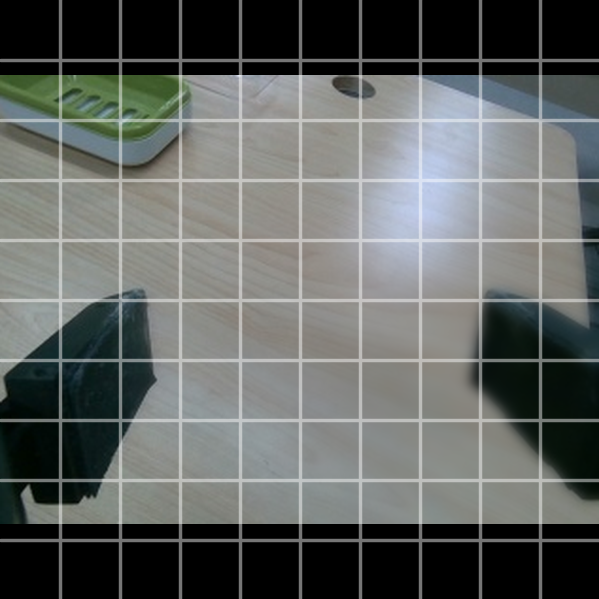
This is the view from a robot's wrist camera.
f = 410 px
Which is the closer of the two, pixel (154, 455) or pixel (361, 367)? Pixel (154, 455)
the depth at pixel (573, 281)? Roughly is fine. 0.32 m
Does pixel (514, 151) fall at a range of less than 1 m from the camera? Yes
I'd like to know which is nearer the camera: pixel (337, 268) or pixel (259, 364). Pixel (259, 364)
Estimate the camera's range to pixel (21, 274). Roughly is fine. 0.24 m
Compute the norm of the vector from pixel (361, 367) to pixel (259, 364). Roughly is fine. 0.06 m
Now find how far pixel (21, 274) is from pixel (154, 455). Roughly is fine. 0.14 m
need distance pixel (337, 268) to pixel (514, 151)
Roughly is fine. 0.27 m
